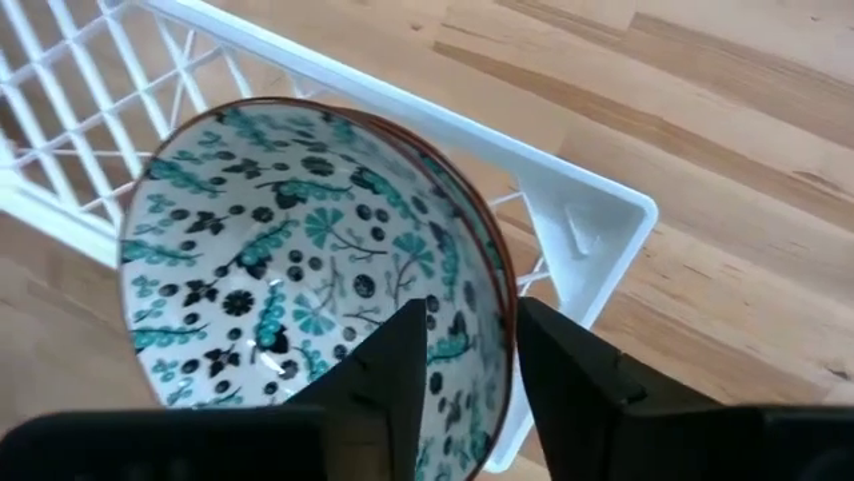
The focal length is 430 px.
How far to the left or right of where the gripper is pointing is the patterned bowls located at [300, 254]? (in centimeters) It comes to 5.9 centimeters to the left.
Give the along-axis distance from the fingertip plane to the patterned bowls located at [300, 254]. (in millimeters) 50 millimeters.
